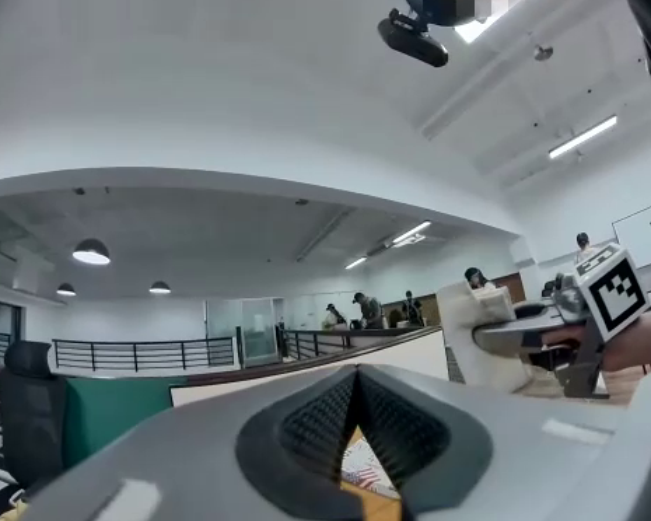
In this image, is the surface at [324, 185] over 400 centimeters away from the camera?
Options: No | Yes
No
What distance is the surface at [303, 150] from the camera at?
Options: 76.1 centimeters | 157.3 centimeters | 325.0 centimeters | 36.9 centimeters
157.3 centimeters
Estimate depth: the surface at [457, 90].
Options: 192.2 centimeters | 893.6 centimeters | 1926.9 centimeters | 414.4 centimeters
192.2 centimeters
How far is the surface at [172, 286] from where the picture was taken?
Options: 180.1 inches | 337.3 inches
180.1 inches
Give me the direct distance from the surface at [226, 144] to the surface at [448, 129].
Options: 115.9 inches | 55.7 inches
115.9 inches
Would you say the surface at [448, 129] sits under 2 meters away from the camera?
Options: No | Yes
No
